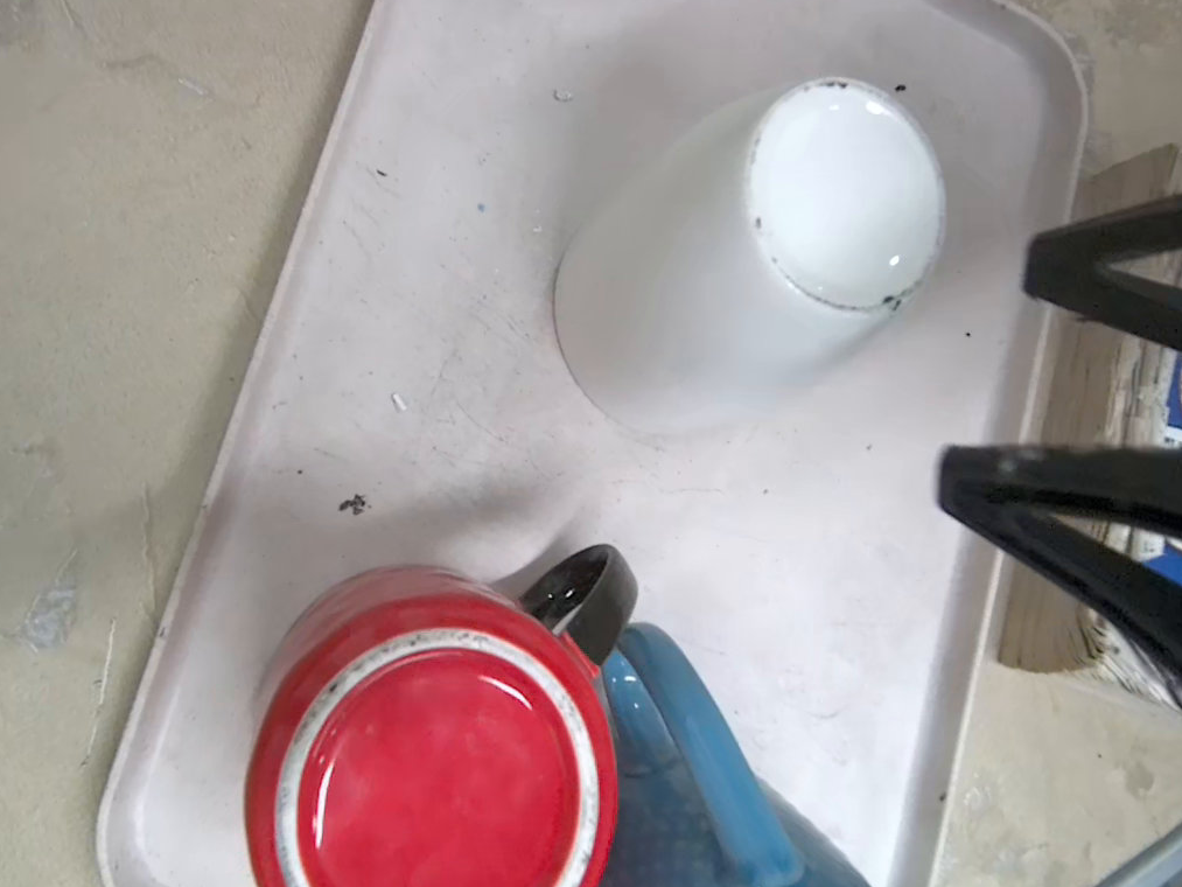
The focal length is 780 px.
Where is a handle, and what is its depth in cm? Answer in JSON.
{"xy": [750, 835], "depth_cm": 18.1}
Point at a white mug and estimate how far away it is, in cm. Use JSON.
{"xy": [757, 251], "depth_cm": 17.4}
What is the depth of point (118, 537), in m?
0.24
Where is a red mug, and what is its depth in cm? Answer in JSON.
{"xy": [431, 767], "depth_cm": 16.9}
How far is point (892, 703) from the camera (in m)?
0.29
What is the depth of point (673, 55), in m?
0.29
